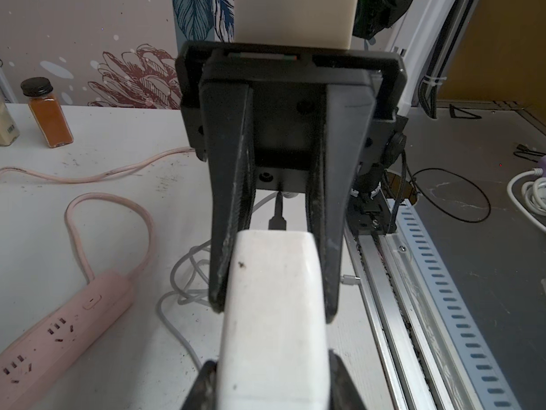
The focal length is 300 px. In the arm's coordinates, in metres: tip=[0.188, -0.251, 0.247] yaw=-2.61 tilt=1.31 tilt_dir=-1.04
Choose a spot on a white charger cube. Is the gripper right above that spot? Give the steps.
White charger cube: pixel (273, 356)
Where the gripper would land: (264, 371)
Offset right in the image ≈ 0.002 m
Offset up in the image ≈ -0.005 m, ignoring height (the point only appears above the landing spot because of the viewpoint)
Image right, in the arm's axes = (cos(yaw), sin(yaw)) = (cos(-2.61), sin(-2.61)) = (-0.862, -0.507)
Image up, in the arm's axes = (-sin(yaw), cos(yaw)) = (0.507, -0.862)
Move = offset right · image right + offset up · image up = 0.002 · (-0.862, -0.507) + (-0.005) · (0.507, -0.862) = (-0.004, 0.003) m
Goal = tip + move = (0.188, -0.251) + (-0.004, 0.003) = (0.184, -0.248) m
Distance to move = √((-0.004)² + 0.003²) = 0.005 m
Lined up (within 0.02 m)? 0.005 < 0.02, so yes
